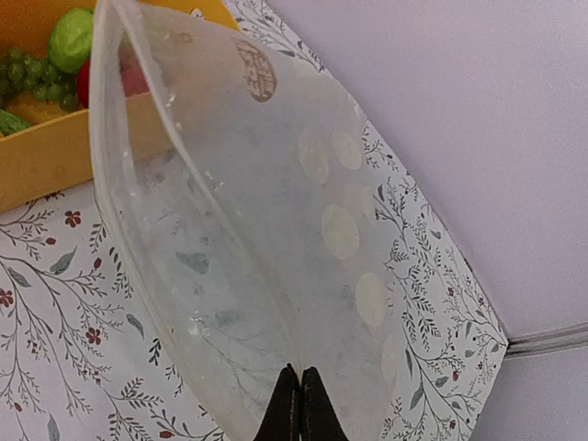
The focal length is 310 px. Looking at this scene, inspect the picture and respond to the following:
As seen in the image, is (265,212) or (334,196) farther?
(334,196)

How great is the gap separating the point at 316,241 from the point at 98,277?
0.221m

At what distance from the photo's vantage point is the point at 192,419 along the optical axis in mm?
219

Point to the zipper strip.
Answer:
[108,197]

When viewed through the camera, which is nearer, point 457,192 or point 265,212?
point 265,212

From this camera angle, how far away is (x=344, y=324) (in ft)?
1.044

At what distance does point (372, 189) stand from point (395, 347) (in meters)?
0.209

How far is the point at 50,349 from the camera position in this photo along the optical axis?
0.608ft

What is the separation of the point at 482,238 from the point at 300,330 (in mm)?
349

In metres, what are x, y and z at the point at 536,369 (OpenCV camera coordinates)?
(0.439, 0.275, 0.406)

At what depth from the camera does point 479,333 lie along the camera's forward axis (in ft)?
1.399

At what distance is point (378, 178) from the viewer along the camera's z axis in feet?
1.408

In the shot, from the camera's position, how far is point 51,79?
0.742ft

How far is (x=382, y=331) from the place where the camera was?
0.339 metres

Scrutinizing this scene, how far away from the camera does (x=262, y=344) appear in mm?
268

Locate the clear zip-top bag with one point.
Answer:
(257, 230)

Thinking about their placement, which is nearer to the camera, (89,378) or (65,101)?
(89,378)

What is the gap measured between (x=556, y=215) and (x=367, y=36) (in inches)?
15.25

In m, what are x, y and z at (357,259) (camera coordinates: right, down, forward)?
(0.073, 0.048, 0.359)
